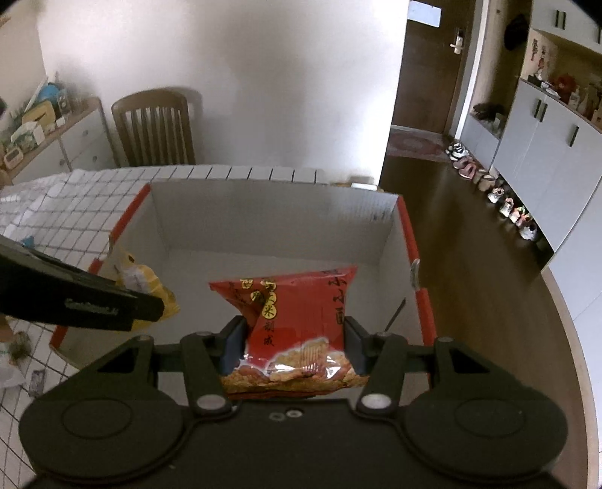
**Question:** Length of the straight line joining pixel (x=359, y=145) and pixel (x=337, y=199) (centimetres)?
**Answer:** 92.6 centimetres

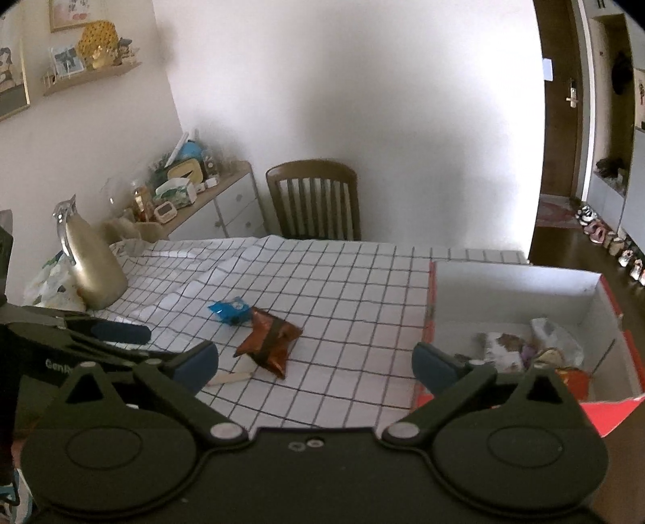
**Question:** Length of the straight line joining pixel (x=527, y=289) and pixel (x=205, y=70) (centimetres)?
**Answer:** 142.2 centimetres

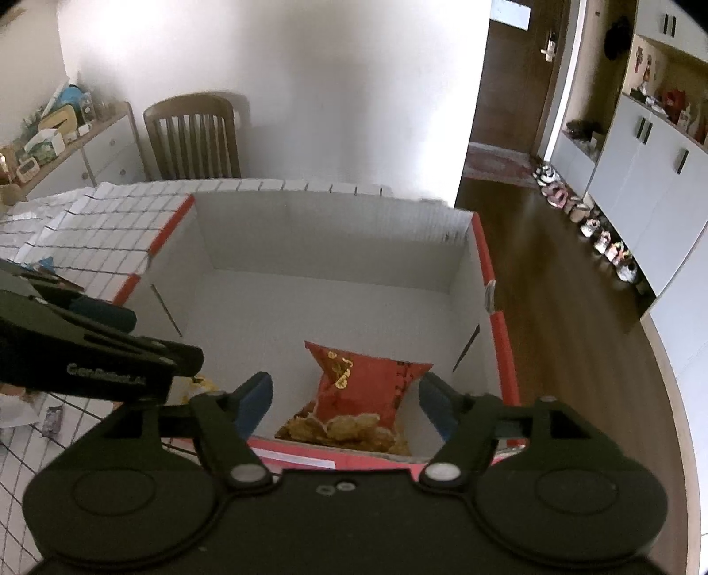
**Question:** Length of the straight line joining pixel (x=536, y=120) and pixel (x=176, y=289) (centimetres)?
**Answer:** 295.0 centimetres

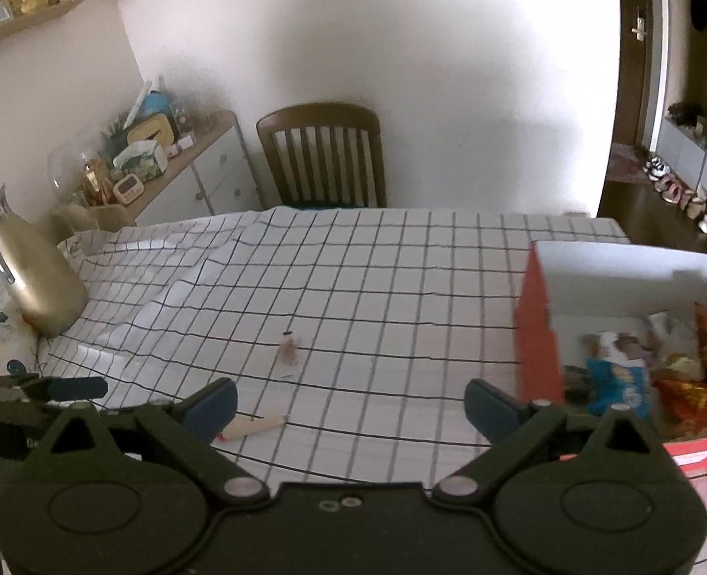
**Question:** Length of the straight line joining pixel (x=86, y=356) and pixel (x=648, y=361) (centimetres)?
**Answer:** 76.9 centimetres

